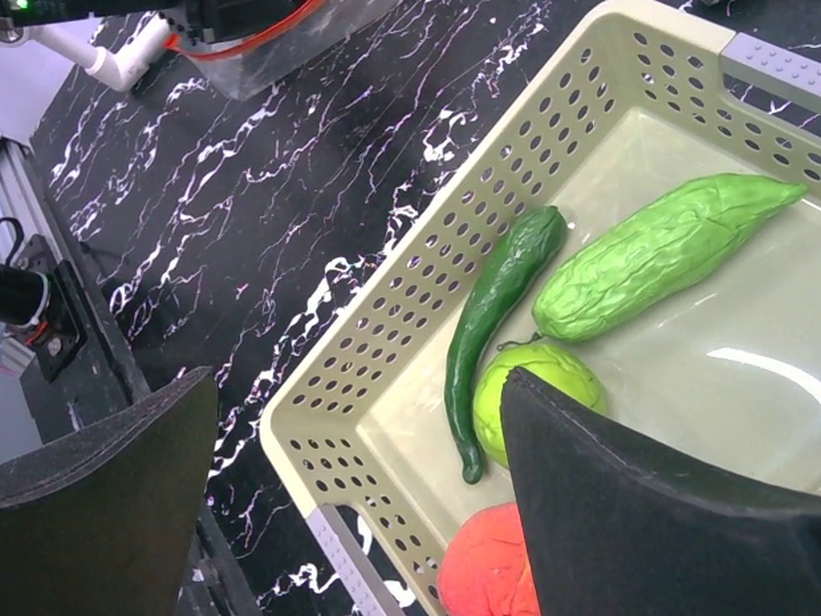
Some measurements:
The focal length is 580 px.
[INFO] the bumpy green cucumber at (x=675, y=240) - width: 1.7 inches
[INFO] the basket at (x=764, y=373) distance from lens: 10.6 inches
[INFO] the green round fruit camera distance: 10.6 inches
